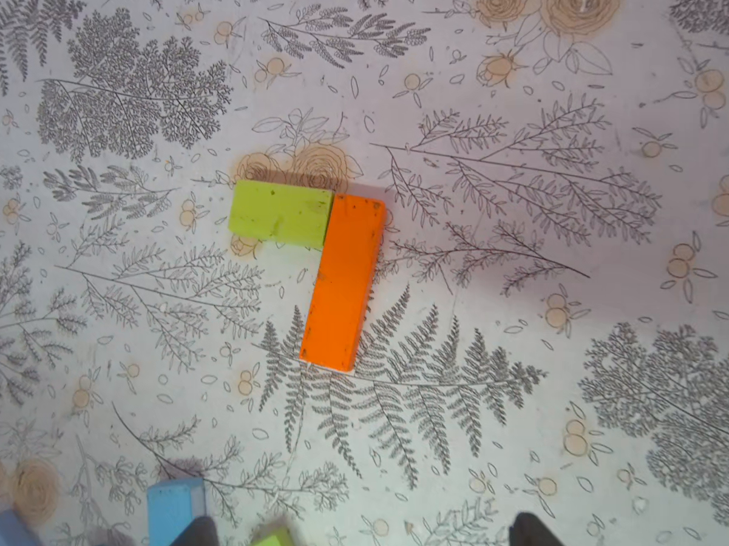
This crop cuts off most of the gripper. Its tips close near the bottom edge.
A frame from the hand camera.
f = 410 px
the orange block located at x=354, y=235 target offset from the gripper tips = 1 cm left / 2 cm up / 16 cm forward
the light blue block located at x=176, y=500 ahead of fingertips along the gripper's axis = 10 cm
sideways offset of the light blue block located at x=176, y=500 from fingertips = 11 cm left
